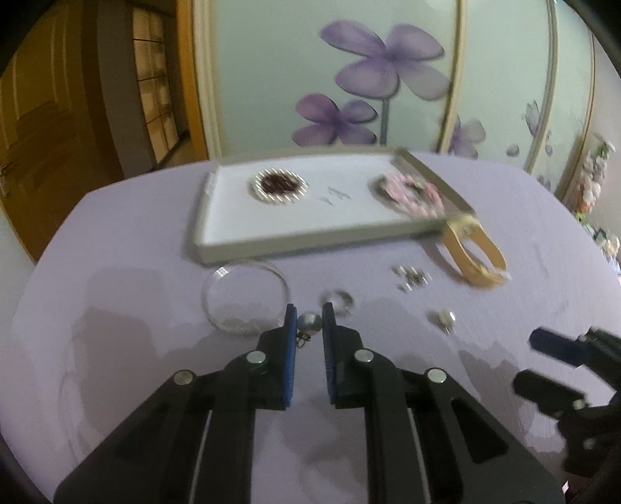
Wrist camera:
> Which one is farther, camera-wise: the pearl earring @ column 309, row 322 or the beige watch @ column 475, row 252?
the beige watch
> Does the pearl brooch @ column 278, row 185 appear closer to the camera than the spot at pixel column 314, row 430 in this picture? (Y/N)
N
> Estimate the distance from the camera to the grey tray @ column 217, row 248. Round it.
about 19 centimetres
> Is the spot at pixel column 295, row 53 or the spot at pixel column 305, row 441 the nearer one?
the spot at pixel column 305, row 441
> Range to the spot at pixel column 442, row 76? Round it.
about 55 centimetres
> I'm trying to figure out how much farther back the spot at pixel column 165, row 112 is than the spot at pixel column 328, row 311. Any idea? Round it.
about 210 centimetres
